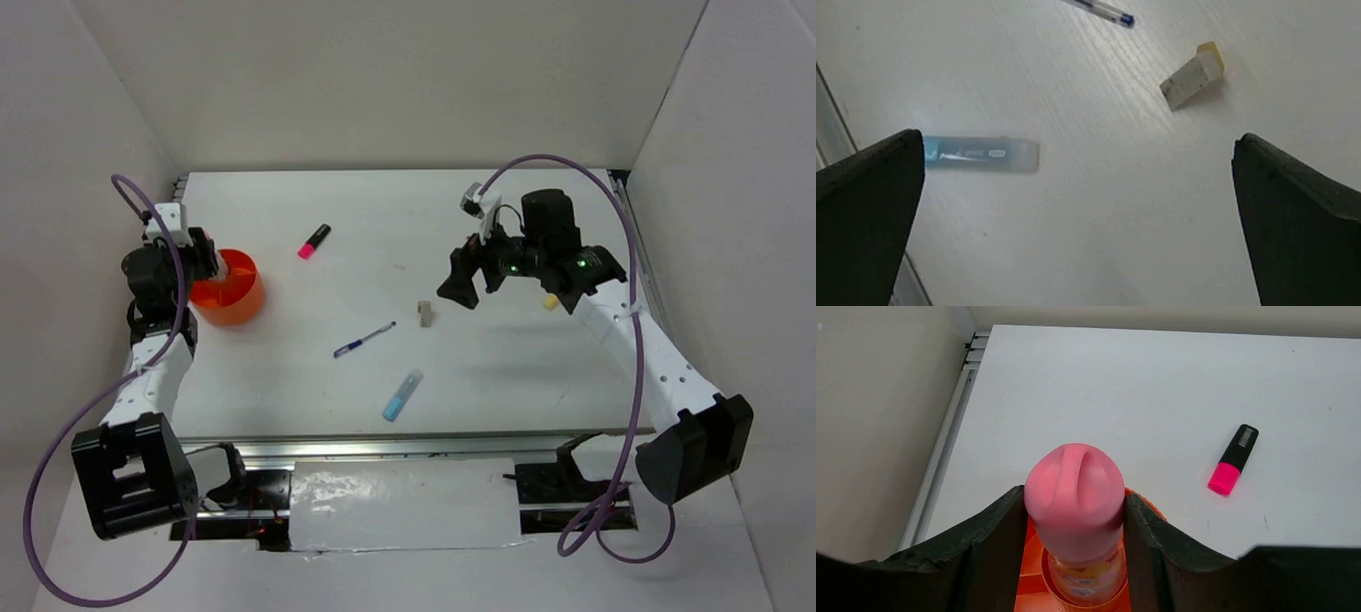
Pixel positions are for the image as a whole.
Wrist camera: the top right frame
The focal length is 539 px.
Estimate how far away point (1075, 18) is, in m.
0.42
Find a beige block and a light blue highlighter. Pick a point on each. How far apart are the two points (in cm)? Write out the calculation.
Beige block: at (1194, 77), depth ≈ 35.4 cm
Light blue highlighter: at (980, 151), depth ≈ 40.1 cm
Difference in the image plane ≈ 16.1 cm
Depth difference = 40.1 − 35.4 = 4.7 cm
Straight-line distance = √(difference in the image plane² + depth difference²) = √(16.1² + 4.7²) = 16.8 cm
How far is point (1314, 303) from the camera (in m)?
0.09
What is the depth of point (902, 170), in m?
0.13
